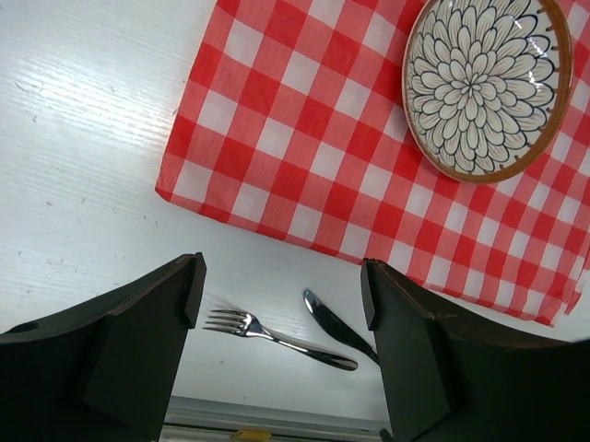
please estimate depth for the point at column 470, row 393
about 2.5 inches
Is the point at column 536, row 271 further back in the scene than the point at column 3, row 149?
yes
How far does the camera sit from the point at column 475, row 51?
about 14.7 inches
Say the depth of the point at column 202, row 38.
about 12.1 inches
